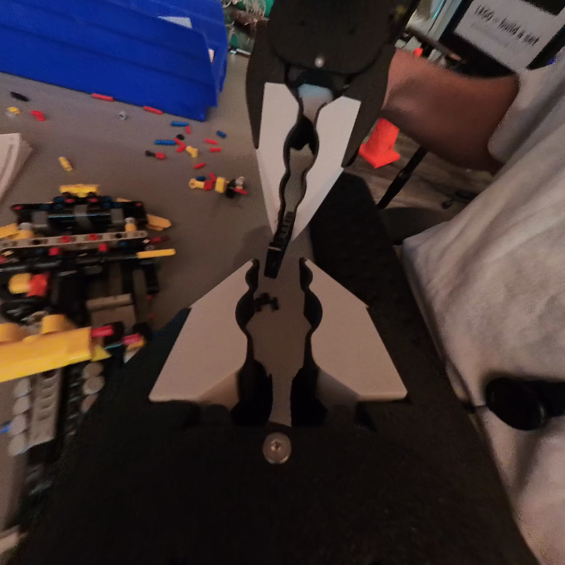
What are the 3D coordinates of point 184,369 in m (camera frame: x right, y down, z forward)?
(-0.029, 0.026, 0.070)

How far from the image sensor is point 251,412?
6.46 inches

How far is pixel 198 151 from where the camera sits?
1.039 feet

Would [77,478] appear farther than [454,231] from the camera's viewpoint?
No

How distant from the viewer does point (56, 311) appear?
0.135 m

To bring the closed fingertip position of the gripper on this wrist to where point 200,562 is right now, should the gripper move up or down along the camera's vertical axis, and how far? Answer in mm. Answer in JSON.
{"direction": "down", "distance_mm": 58}

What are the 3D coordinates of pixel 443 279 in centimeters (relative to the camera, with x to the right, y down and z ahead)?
(14.4, -0.3, 21.1)

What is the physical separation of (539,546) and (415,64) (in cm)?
38.2

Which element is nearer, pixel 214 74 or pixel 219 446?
pixel 219 446

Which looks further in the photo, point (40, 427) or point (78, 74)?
point (78, 74)

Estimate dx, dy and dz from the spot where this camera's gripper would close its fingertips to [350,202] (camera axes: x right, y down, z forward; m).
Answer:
(0.087, -0.089, 0.153)

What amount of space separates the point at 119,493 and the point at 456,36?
0.832 metres

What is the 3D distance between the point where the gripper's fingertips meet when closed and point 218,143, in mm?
281

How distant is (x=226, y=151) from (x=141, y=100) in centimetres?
14.0

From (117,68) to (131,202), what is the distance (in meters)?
0.235

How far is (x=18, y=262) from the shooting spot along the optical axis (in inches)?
5.45

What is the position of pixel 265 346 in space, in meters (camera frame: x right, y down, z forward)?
(-0.014, 0.052, 0.193)

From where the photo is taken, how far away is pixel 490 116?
0.260 metres

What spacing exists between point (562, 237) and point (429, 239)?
4.04 inches

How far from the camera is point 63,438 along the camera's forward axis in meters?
0.108

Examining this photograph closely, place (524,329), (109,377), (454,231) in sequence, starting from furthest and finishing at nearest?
(454,231) → (524,329) → (109,377)

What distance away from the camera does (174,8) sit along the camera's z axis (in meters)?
0.391

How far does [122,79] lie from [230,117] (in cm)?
14.9

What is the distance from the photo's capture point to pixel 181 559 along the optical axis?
0.037 metres

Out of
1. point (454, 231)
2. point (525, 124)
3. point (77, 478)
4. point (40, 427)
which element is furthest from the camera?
point (525, 124)

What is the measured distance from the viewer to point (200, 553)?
0.122 feet

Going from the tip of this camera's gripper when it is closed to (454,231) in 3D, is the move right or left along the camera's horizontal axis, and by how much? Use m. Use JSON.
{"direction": "right", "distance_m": 0.158}
